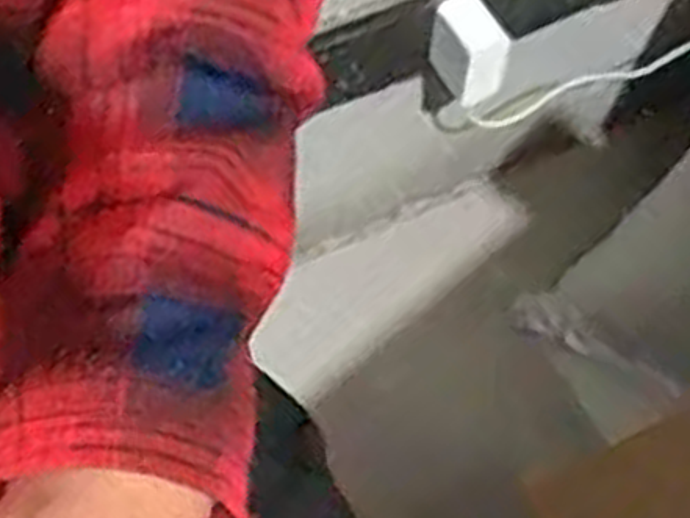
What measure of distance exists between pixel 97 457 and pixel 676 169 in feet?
2.211

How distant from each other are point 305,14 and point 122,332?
0.380 feet

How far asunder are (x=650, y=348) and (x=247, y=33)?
62.7cm

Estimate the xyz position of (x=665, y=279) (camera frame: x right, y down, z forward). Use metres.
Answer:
(0.224, 0.014, 0.884)

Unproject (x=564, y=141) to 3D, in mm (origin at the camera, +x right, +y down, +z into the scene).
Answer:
(177, -95, 1023)

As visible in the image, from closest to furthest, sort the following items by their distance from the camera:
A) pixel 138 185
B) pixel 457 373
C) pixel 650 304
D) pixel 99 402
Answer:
1. pixel 99 402
2. pixel 138 185
3. pixel 650 304
4. pixel 457 373

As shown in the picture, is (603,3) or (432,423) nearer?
(603,3)

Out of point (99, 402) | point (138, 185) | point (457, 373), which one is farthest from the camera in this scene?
point (457, 373)

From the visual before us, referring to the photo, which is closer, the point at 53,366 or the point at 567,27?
the point at 53,366

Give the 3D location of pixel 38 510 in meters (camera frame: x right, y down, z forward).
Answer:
(-0.065, 0.053, 0.256)

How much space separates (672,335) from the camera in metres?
0.885

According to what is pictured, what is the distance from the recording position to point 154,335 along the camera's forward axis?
0.923ft

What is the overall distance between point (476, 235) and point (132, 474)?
75.7cm

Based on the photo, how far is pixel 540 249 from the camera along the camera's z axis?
3.213ft

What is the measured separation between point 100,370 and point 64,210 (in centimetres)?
5.2

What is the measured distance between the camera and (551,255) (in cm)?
97.1

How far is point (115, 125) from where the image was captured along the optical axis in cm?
31.0

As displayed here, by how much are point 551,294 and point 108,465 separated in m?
0.718

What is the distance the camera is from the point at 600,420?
924mm

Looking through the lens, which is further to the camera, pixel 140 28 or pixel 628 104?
pixel 628 104

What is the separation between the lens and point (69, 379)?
273mm

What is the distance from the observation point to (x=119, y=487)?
0.855 feet

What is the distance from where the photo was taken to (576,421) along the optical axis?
0.936 metres
